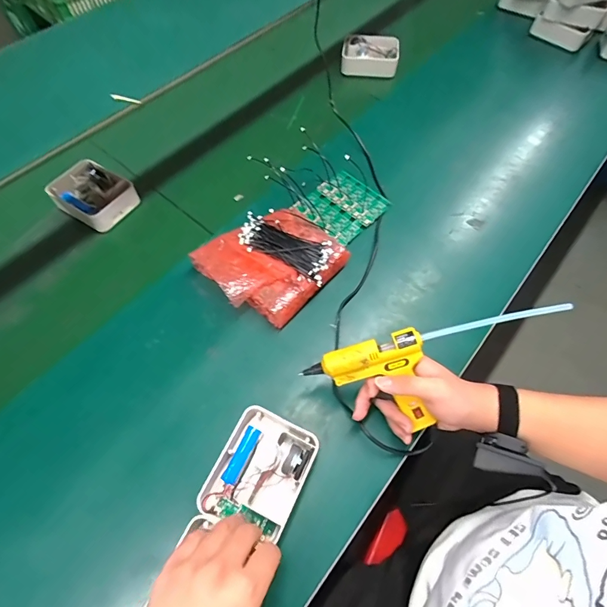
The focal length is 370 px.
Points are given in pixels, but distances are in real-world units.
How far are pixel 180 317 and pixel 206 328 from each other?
0.054 metres

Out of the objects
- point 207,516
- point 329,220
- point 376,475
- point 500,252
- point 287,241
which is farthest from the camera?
point 500,252

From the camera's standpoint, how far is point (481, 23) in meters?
1.050

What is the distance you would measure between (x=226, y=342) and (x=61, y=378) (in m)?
0.257

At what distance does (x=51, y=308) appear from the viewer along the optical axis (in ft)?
1.954

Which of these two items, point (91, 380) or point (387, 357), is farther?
point (91, 380)

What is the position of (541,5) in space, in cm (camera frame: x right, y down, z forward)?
(56.8, -71.0, 88.9)

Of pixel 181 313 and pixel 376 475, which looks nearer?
pixel 376 475

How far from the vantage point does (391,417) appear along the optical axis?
17.97 inches

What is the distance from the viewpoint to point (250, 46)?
0.862 metres

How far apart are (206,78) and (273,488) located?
3.022 feet

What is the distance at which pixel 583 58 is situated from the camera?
2.928 feet

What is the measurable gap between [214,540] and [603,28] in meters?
1.266

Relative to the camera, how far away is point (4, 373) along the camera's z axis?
0.550m

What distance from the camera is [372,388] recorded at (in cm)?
44.5

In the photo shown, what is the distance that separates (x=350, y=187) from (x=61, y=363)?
558 mm

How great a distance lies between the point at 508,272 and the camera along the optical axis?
0.745m

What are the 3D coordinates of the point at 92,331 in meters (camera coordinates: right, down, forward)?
(-0.336, 0.045, 0.594)

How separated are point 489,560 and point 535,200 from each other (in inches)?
25.32

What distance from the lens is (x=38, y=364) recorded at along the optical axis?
0.565 m

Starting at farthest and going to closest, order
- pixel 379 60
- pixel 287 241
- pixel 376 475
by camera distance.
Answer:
pixel 379 60 > pixel 287 241 > pixel 376 475

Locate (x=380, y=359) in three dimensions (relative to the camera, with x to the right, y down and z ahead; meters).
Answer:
(0.090, 0.065, 0.435)
